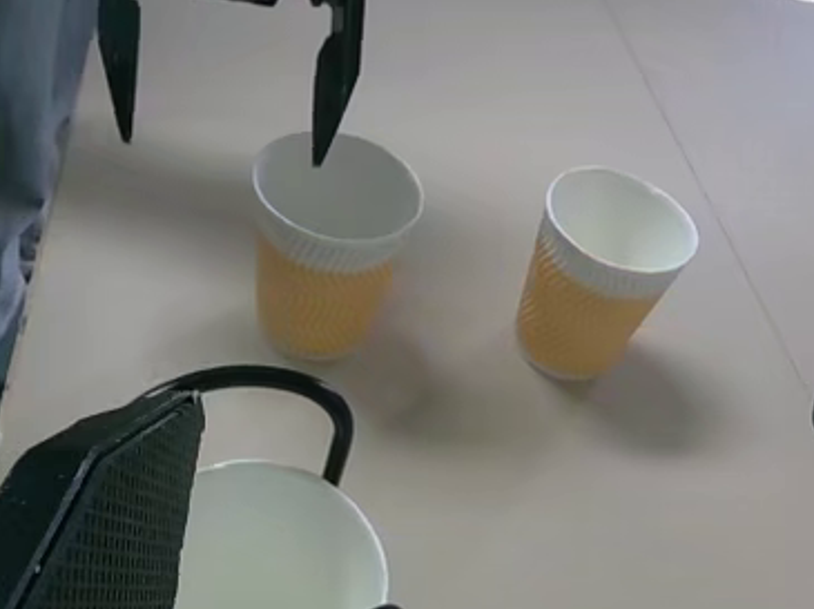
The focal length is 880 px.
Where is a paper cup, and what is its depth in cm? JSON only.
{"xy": [614, 237], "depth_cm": 43.8}
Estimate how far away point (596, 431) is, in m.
0.428
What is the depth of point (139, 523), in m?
0.083
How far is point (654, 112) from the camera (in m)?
0.648
